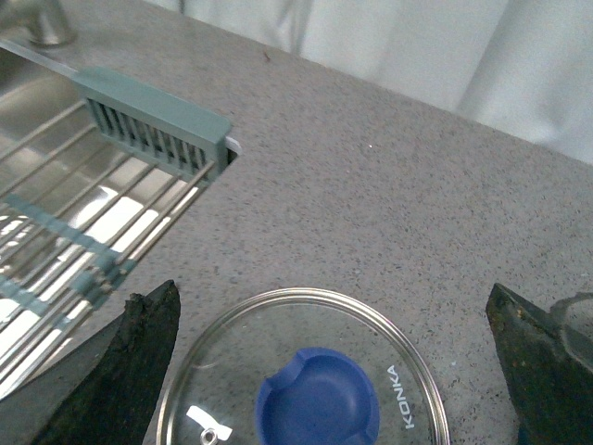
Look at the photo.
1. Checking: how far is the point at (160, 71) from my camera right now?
47.8cm
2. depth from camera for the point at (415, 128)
44.1cm
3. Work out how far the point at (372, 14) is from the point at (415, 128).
13.7cm
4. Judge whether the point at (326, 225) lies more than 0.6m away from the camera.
No
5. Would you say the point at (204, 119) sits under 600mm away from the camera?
Yes
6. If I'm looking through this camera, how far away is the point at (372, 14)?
41.3cm
